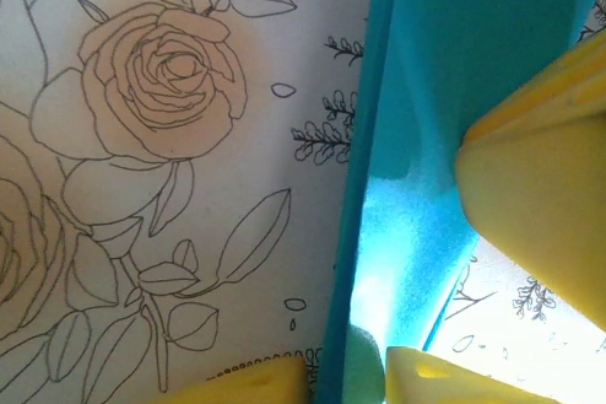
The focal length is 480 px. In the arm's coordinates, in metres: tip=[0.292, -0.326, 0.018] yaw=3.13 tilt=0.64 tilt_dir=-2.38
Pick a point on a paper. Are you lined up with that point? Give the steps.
Paper: pixel (149, 70)
Where the gripper would land if lowered straight down: (343, 372)
Gap right in the image ≈ -0.034 m
Gap up in the image ≈ 0.056 m
Image right, in the arm's axes = (cos(yaw), sin(yaw)) = (cos(3.13), sin(3.13)) = (-1.000, 0.012)
Image up, in the arm's axes = (-sin(yaw), cos(yaw)) = (-0.012, -1.000)
Move = gap right · image right + gap up · image up = -0.034 · (-1.000, 0.012) + 0.056 · (-0.012, -1.000) = (0.033, -0.056) m
New position = tip + move = (0.292, -0.326) + (0.033, -0.056) = (0.325, -0.382) m
Distance to move = √(0.033² + (-0.056)²) = 0.065 m
Lined up (within 0.02 m)? 0.065 ≥ 0.02, so no
